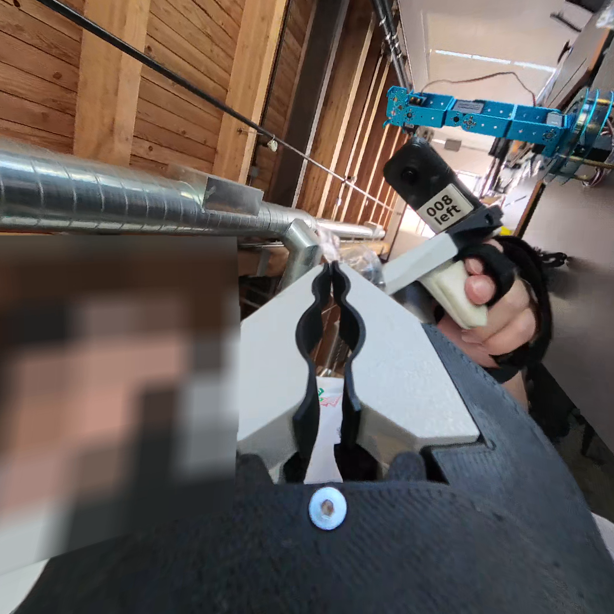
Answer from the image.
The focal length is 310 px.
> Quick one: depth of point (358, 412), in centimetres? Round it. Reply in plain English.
From where the picture was taken, point (358, 412) is about 7 cm away.
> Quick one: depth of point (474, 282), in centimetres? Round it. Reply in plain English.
From where the picture was taken, point (474, 282) is about 18 cm away.
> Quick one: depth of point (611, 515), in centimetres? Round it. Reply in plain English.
From where the picture was taken, point (611, 515) is about 148 cm away.
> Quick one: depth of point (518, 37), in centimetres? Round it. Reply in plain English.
From where the picture was taken, point (518, 37) is about 431 cm away.
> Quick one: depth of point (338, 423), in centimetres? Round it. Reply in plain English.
From where the picture was taken, point (338, 423) is about 34 cm away.
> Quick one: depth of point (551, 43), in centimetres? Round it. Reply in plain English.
From where the picture was taken, point (551, 43) is about 417 cm away.
